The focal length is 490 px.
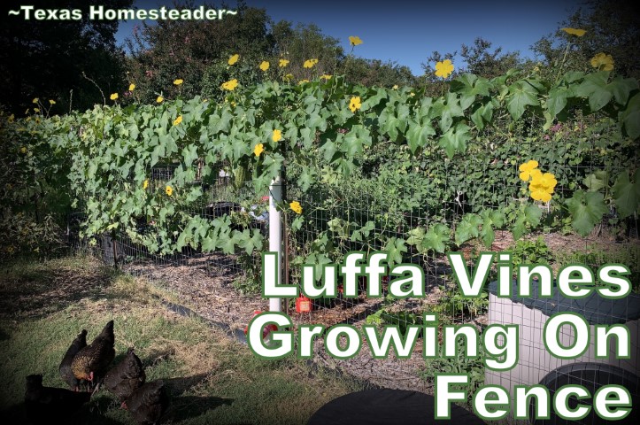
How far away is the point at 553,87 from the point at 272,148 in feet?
5.53

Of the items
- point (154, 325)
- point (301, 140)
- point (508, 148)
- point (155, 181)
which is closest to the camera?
point (301, 140)

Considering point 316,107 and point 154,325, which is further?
point 154,325

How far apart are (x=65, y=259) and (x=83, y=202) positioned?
2.40 feet

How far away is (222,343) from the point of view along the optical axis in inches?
136

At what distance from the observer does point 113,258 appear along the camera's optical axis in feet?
17.9

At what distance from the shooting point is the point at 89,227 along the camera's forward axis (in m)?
5.27

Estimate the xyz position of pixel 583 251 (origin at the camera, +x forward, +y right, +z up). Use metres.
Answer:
(5.34, 2.87, -0.42)

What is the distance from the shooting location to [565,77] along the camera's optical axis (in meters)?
2.06

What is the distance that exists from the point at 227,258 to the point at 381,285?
2.16 m

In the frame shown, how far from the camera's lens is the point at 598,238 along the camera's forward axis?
5566 millimetres

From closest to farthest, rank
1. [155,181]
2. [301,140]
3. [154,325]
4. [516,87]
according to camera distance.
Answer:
[516,87] → [301,140] → [154,325] → [155,181]

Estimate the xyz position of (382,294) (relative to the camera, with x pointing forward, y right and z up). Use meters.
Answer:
(3.75, 0.48, -0.63)

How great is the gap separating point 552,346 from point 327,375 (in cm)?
130

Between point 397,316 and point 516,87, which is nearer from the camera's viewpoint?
point 516,87

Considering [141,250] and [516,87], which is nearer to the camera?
[516,87]

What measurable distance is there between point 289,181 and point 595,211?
90.8 inches

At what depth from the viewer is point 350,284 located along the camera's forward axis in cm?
356

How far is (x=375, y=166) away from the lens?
7012mm

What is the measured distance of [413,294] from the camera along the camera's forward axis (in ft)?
10.4

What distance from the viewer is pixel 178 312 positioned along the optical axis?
4.09 m

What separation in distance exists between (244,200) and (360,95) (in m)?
1.65

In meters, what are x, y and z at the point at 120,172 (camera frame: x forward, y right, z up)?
(4.82, -1.96, 0.40)
